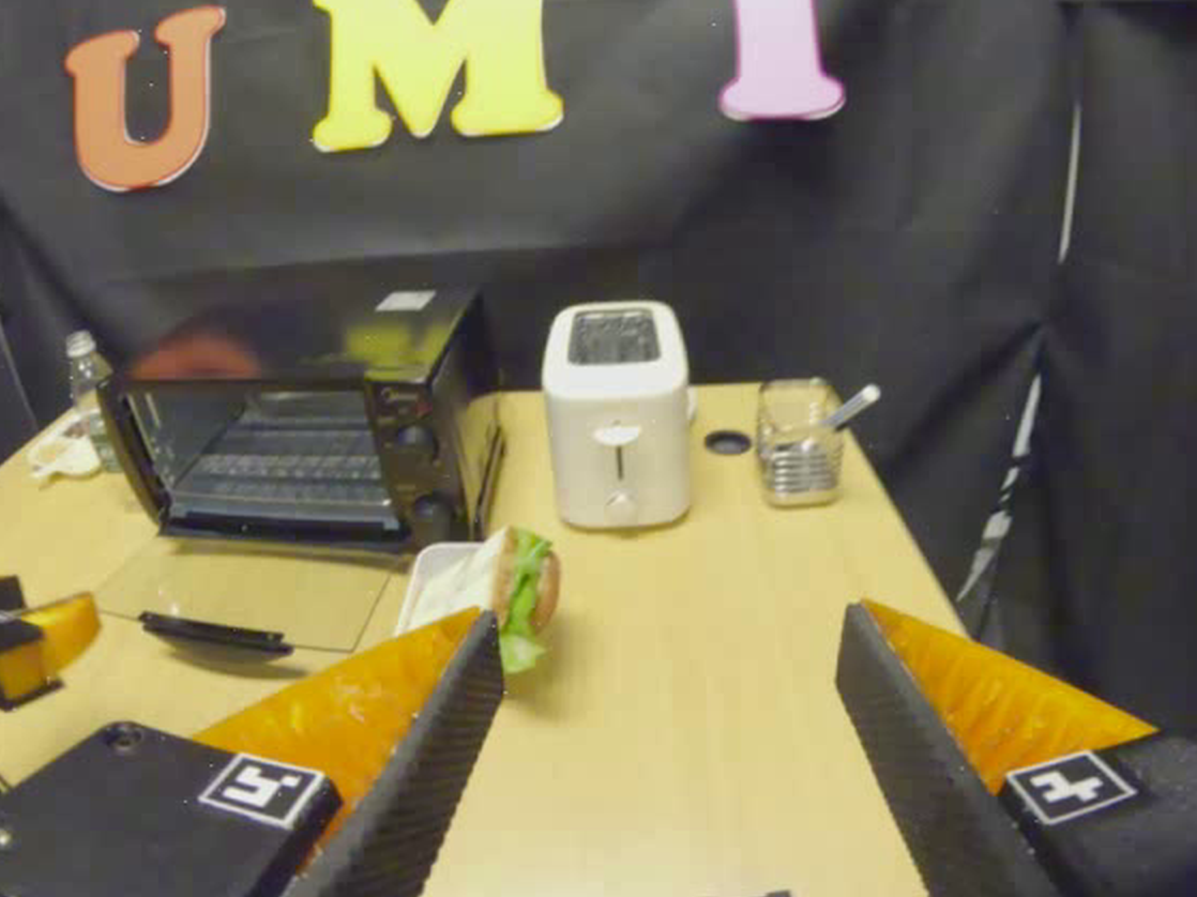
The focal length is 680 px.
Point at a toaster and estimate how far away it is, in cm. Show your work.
Pixel: (617, 407)
Opposite edges: (548, 423), (695, 407)
Span in pixels = sqrt((695 - 548)**2 + (423 - 407)**2) = 148 px
Physical span ~ 12.9 cm
Depth = focal length * physical span / span in pixels = 680 * 12.9 / 148 = 59.3 cm
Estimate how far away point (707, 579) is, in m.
0.554
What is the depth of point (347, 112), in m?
0.867
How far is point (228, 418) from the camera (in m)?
0.648
